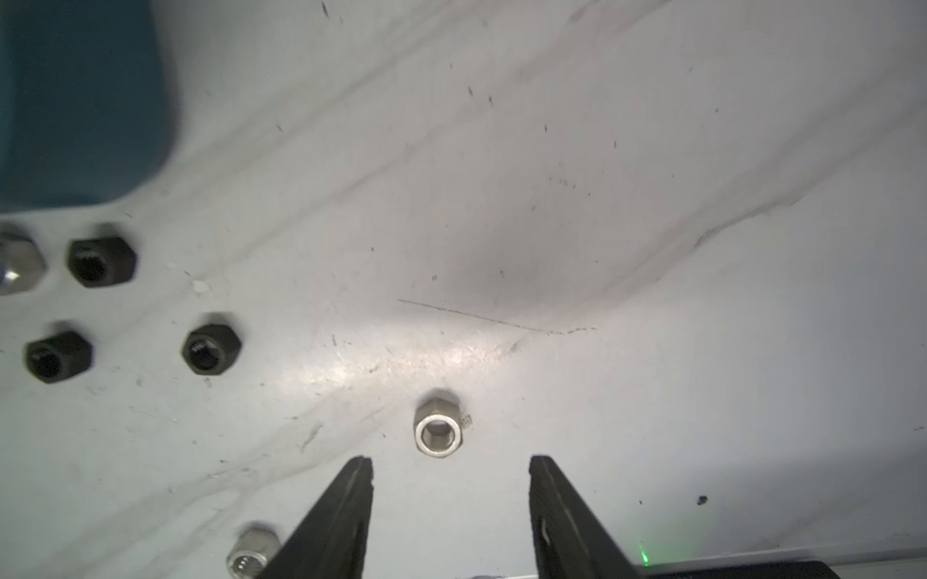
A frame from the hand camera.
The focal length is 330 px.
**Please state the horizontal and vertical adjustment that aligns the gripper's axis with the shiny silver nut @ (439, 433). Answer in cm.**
The alignment correction needed for the shiny silver nut @ (439, 433) in the gripper's frame is 0.8 cm to the left and 5.1 cm down.

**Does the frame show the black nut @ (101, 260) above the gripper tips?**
Yes.

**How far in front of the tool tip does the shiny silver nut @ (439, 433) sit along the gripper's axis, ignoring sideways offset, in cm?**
The shiny silver nut @ (439, 433) is 5.8 cm ahead.

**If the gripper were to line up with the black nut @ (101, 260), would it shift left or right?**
left

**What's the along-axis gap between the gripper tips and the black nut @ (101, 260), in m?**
Around 0.074 m to go.

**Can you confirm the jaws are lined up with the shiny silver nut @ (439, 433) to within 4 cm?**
no

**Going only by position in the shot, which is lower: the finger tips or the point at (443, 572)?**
The point at (443, 572) is lower in the shot.

